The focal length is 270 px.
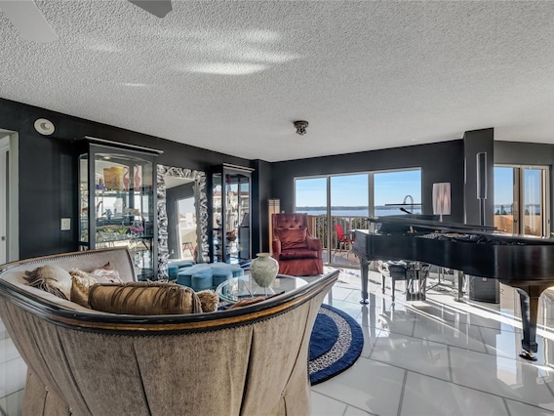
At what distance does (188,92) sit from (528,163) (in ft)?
19.2

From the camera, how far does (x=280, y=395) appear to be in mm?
1113

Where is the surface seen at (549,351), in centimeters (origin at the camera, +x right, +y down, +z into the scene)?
(229, 120, 223)

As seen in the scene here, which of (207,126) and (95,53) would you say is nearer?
(95,53)

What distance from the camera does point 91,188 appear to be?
3.10 metres

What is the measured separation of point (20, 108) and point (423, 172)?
5.64 meters

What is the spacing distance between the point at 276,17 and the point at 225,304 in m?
2.16

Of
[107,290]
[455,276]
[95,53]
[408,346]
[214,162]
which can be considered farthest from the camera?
[214,162]

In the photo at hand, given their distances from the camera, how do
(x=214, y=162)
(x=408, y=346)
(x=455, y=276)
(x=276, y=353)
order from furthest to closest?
(x=214, y=162) > (x=455, y=276) > (x=408, y=346) > (x=276, y=353)

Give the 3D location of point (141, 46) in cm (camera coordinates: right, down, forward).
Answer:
(-91, -108, 181)

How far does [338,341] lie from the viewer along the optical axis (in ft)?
7.91

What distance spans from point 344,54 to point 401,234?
203 cm

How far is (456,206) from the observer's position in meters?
4.50

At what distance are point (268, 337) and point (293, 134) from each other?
138 inches

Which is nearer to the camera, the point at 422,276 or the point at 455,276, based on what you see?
the point at 422,276

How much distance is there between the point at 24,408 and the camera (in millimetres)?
1494

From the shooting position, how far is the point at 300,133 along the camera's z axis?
11.2 ft

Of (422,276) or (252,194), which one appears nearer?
(422,276)

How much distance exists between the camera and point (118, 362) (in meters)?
0.75

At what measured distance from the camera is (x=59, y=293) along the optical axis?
1.45 metres

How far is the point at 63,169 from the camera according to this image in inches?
123

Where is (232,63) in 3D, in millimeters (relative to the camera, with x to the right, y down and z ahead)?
(-334, -1088, 2031)

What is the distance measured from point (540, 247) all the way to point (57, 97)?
14.4 feet
